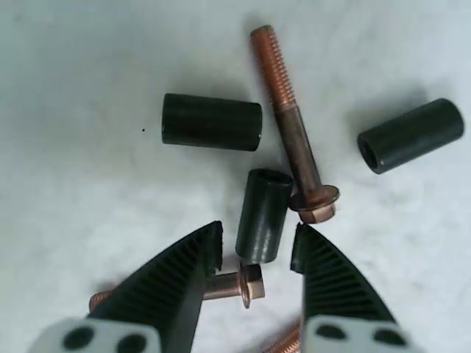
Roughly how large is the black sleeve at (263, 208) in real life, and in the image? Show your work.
Physical size ~ 3.9 cm
Opposite edges: (251, 264), (272, 169)
Size in pixels = sqrt((272 - 251)**2 + (264 - 169)**2) = 97 px
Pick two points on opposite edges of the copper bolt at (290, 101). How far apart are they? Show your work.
Physical size ~ 7.3 cm
Opposite edges: (272, 28), (320, 221)
Size in pixels = sqrt((320 - 272)**2 + (221 - 28)**2) = 199 px
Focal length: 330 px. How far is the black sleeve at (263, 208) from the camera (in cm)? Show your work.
Distance from the camera = focal length * physical size / size in pixels = 330 * 3.9 / 97 = 13.3 cm
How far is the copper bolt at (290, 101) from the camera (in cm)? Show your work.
Distance from the camera = focal length * physical size / size in pixels = 330 * 7.3 / 199 = 12.1 cm
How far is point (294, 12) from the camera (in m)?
0.12
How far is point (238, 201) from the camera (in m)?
0.14
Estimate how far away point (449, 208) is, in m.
0.16
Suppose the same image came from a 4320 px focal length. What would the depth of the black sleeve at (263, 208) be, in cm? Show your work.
Distance from the camera = focal length * physical size / size in pixels = 4320 * 3.9 / 97 = 173.7 cm
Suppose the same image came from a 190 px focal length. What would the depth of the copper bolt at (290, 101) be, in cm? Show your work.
Distance from the camera = focal length * physical size / size in pixels = 190 * 7.3 / 199 = 7.0 cm
